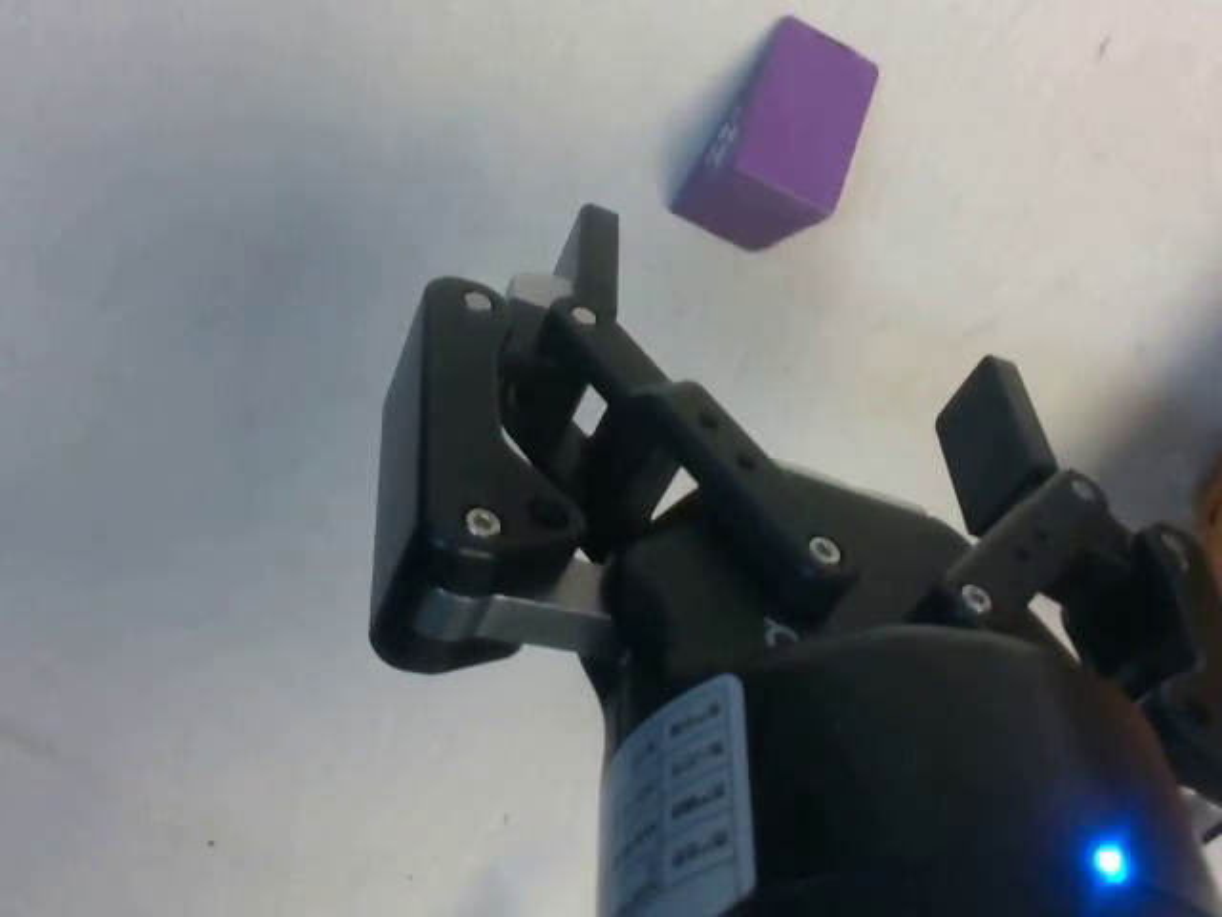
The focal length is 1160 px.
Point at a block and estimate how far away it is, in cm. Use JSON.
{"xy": [770, 172], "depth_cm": 27.8}
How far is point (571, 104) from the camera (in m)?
0.30
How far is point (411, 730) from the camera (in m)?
0.46
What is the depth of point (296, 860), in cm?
51.7
